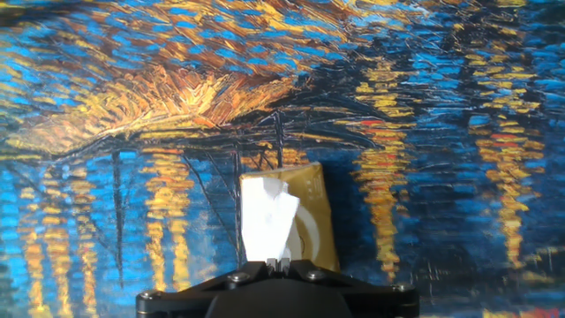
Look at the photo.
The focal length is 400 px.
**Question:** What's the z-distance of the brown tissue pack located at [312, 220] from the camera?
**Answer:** Roughly 15.7 inches.

